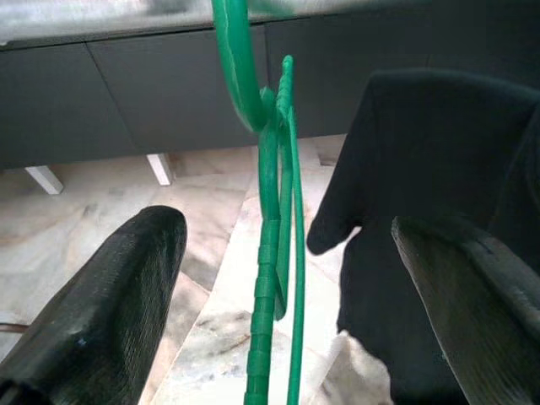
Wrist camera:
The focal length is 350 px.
| camera-to-spot at pixel (3,129) distance | 88cm |
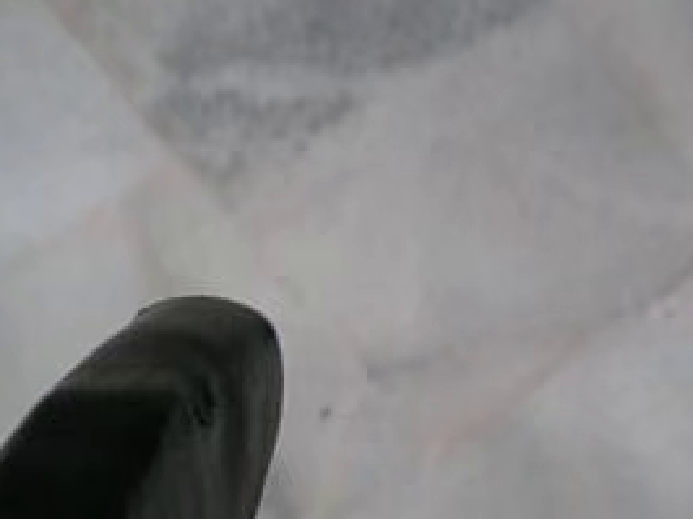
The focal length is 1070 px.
| camera-to-spot at pixel (45,32) distance | 69cm |
